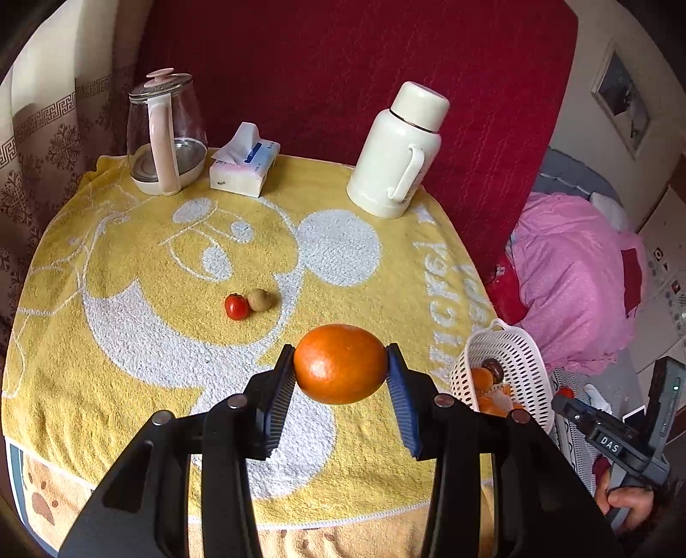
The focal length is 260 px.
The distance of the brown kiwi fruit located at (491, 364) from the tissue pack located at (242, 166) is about 48 centimetres.
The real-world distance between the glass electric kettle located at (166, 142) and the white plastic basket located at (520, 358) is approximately 59 centimetres.
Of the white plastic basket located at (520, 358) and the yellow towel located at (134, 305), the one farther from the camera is the white plastic basket.
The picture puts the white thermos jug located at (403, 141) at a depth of 36 centimetres.
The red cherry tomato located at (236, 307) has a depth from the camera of 27 centimetres.
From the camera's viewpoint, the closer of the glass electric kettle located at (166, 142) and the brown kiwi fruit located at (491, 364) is the glass electric kettle.
